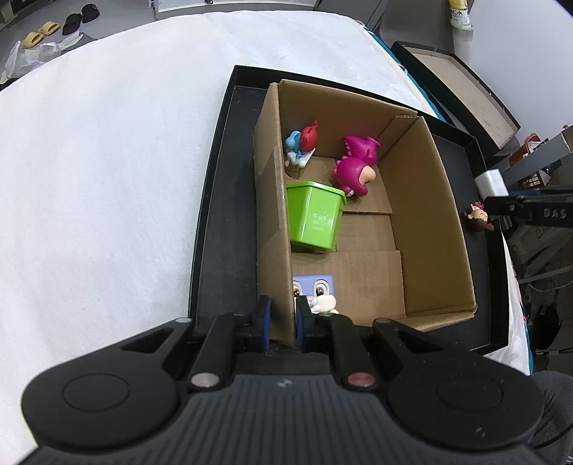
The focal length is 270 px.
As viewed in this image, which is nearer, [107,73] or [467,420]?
[467,420]

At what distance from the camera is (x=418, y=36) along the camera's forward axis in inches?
21.64

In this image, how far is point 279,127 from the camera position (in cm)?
17.1

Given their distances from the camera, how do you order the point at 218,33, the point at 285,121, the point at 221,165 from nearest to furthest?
the point at 285,121, the point at 221,165, the point at 218,33

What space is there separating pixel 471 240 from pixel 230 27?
524mm

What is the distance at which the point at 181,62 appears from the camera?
299 mm

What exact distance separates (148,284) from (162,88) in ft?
0.808

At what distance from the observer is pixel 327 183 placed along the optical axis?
276 mm

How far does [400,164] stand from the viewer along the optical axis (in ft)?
0.860

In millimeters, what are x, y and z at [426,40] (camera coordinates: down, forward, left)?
(-621, 568, -445)

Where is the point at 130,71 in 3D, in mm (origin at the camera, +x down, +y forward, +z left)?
(-240, 276, 218)

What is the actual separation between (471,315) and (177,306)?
0.242 meters

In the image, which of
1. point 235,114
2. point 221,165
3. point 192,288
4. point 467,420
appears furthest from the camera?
point 235,114

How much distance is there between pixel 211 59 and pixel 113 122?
0.169 m

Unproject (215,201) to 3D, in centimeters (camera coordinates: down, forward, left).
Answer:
(-3.7, 25.2, 6.6)

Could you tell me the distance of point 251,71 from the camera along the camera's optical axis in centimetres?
29.1

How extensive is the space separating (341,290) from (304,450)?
0.687 ft

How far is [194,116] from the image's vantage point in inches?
10.89

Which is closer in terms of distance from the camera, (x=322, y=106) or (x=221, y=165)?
(x=322, y=106)

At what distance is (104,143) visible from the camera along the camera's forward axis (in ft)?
0.786

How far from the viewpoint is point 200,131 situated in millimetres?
273

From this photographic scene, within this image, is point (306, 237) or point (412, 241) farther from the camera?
point (412, 241)

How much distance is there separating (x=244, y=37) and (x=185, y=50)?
4.06 inches
